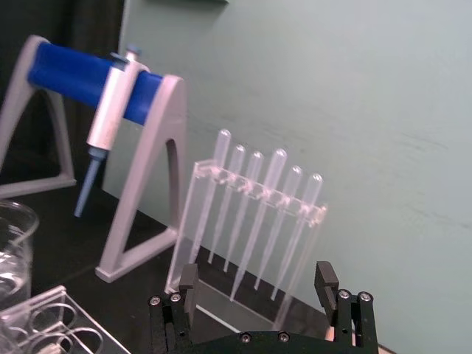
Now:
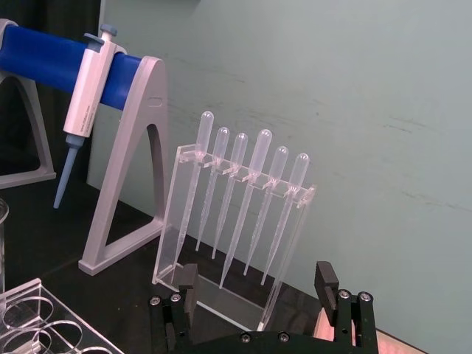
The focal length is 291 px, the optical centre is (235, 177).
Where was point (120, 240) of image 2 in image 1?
[136, 249]
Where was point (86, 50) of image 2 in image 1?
[112, 68]
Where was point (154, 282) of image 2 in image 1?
[167, 291]
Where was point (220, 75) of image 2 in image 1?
[236, 89]
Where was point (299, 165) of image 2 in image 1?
[313, 185]
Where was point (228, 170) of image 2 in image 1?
[243, 187]
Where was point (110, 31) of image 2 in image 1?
[135, 51]
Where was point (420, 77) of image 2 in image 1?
[435, 96]
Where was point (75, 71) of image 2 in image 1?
[100, 87]
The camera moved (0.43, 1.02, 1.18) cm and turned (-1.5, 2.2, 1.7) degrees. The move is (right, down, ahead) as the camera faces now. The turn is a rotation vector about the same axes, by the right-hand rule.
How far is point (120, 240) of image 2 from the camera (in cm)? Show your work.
Match in image 1: (136, 249)
Lens distortion: small
Without the rotation = (136, 249) rotated by (1.5, -2.2, -1.7) degrees = (126, 245)
Disparity in x = 126 − 120 = 6 px, too small to triangulate
Depth ≈ 43.4 cm
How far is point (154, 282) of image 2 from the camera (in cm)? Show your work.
Match in image 1: (167, 291)
Lens distortion: small
Without the rotation = (167, 291) rotated by (1.5, -2.2, -1.7) degrees = (159, 285)
Disparity in x = 159 − 154 = 5 px, too small to triangulate
Depth ≈ 38.4 cm
